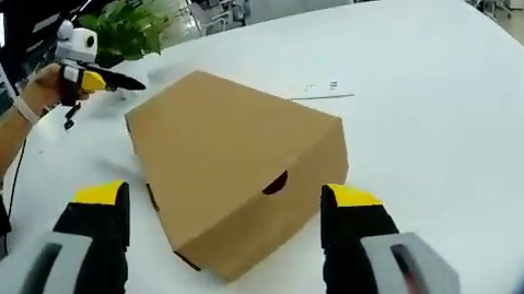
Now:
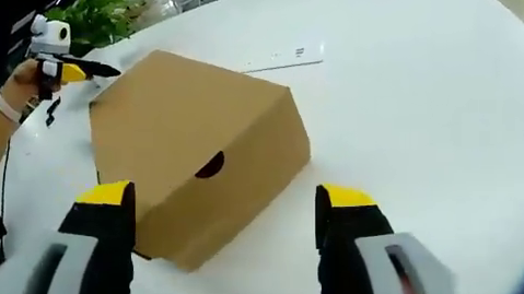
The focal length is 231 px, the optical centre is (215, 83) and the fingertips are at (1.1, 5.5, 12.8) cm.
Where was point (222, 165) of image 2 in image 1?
[283, 184]
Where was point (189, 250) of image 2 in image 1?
[234, 262]
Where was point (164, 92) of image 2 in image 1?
[214, 113]
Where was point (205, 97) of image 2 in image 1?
[259, 122]
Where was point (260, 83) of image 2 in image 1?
[312, 112]
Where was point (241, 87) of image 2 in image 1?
[291, 115]
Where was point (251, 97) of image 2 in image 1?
[303, 126]
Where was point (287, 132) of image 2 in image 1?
[333, 160]
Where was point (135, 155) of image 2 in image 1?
[189, 172]
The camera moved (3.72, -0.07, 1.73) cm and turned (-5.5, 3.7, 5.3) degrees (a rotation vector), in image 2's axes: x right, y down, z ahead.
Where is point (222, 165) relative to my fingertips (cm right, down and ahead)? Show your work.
In image 1: (283, 184)
Lens distortion: too large to triangulate
Depth by eye ≈ 13.4 cm
Right of the camera ≈ 0.4 cm
Down from the camera ≈ 5.0 cm
From the fingertips = (right, down, depth) - fingertips = (0.4, 5.0, 13.4) - (1.1, 5.5, 12.8) = (-0.7, -0.5, 0.6) cm
Between the fingers? maybe
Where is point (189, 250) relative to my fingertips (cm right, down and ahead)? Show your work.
In image 1: (234, 262)
Lens distortion: too large to triangulate
Depth by eye ≈ 13.8 cm
Right of the camera ≈ -1.9 cm
Down from the camera ≈ 12.5 cm
From the fingertips = (right, down, depth) - fingertips = (-1.9, 12.5, 13.8) - (1.1, 5.5, 12.8) = (-3.0, 7.0, 1.0) cm
Between the fingers? no
